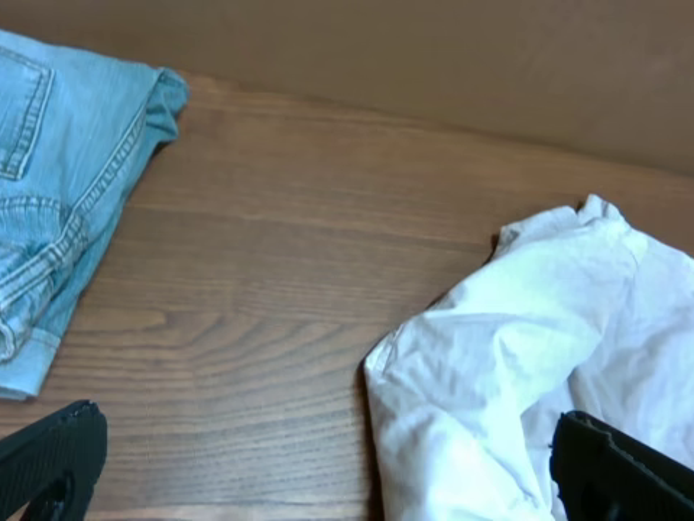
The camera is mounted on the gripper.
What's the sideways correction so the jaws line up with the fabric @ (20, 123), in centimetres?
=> About 21.0 centimetres to the left.
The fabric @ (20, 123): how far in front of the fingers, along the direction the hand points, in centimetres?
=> About 25.1 centimetres, forward only.
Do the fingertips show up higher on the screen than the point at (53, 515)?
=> Yes.
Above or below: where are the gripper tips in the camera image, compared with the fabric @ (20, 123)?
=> The gripper tips appear below the fabric @ (20, 123) in the camera image.
